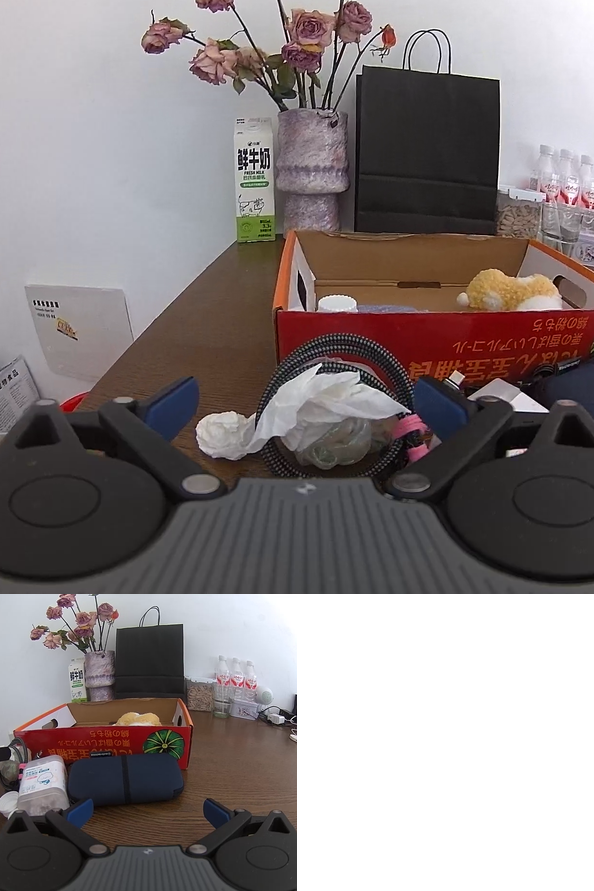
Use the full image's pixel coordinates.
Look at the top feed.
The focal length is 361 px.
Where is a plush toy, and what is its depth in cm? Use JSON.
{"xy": [510, 291], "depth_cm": 31.4}
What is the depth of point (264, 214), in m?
0.65
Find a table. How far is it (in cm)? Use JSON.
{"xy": [195, 314], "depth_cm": 38.1}
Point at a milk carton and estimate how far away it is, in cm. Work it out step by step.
Location: (255, 180)
Endpoints: (234, 180), (274, 179)
Size in pixels = sqrt((274 - 234)^2 + (180 - 179)^2) = 40 px
True size ≈ 7.1 cm
Distance from the camera = focal length * true size / size in pixels = 361 * 7.1 / 40 = 64.1 cm
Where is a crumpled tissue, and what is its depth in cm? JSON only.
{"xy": [329, 402], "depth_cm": 15.3}
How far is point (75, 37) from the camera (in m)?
0.60
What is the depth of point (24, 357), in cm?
101.4
